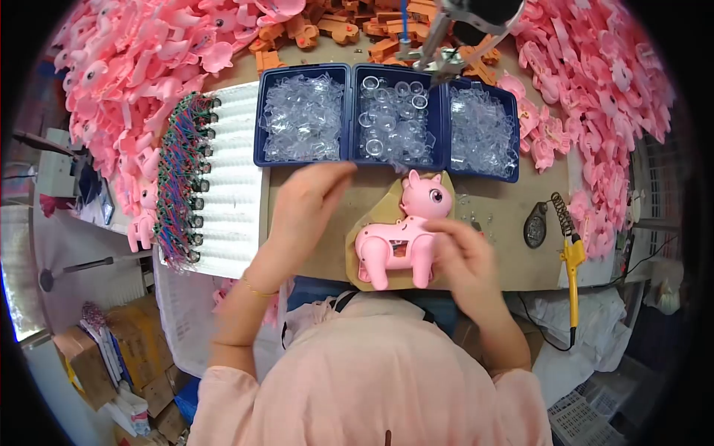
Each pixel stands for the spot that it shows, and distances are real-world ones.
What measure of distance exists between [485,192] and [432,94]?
201 mm

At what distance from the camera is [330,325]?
31.2 centimetres

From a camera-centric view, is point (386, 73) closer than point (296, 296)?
Yes

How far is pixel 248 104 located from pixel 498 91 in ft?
1.476

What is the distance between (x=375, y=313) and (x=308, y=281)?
0.169 m

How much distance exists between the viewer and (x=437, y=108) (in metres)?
0.302

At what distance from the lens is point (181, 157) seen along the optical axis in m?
0.321

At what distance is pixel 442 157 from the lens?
0.305m

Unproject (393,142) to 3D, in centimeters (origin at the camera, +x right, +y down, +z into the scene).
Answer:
(6.5, -12.6, 32.3)

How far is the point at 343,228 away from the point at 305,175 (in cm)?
14.9

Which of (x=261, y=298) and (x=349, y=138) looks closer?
(x=261, y=298)

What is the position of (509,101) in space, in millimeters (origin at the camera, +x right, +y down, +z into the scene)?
(280, -220, 283)

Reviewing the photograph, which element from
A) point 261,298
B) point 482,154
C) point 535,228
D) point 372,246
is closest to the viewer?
point 261,298

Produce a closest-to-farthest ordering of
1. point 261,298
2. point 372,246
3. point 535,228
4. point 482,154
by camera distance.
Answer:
point 261,298 < point 372,246 < point 482,154 < point 535,228

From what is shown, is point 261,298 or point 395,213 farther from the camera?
point 395,213

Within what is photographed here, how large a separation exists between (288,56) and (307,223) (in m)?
0.372

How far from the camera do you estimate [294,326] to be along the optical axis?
44.1cm

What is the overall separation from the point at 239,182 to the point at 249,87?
17.6cm

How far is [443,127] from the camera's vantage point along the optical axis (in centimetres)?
29.8

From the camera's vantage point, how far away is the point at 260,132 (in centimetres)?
31.0

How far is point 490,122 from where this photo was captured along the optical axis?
294 millimetres

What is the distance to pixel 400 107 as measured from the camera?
12.77 inches

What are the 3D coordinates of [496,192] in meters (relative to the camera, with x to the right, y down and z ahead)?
(0.280, -0.067, 0.368)
